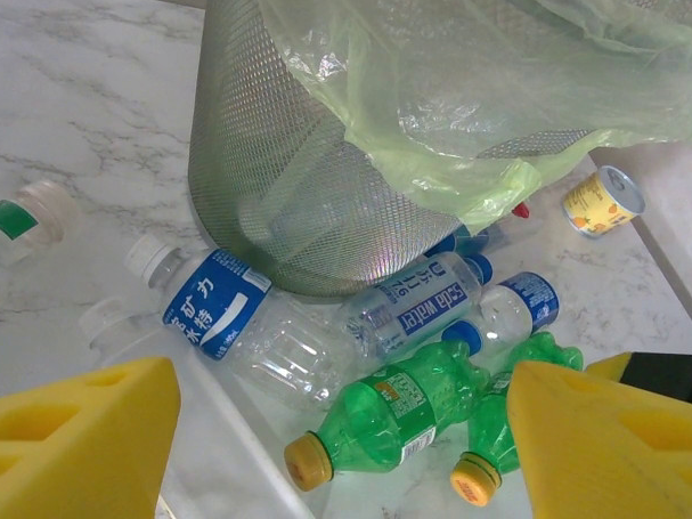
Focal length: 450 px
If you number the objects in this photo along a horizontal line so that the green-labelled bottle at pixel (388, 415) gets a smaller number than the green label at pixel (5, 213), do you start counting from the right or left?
right
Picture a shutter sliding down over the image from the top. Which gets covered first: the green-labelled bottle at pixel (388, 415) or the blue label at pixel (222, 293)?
the blue label
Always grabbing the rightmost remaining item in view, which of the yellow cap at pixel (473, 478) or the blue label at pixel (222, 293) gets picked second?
the blue label
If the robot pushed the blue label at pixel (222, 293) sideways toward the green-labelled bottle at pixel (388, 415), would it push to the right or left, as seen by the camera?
right
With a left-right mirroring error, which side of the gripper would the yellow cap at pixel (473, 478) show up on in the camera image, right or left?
left
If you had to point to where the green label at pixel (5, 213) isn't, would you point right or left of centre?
right
